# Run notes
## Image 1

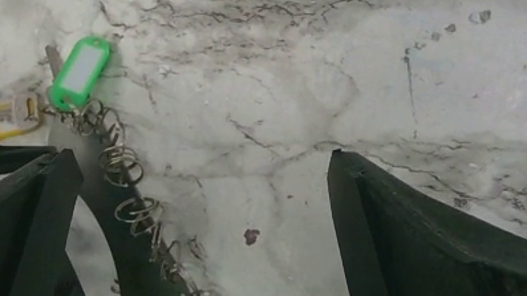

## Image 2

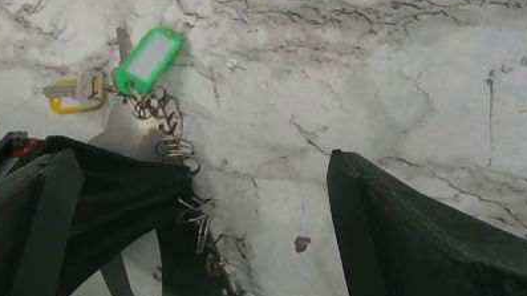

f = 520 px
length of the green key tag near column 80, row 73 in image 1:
48 mm
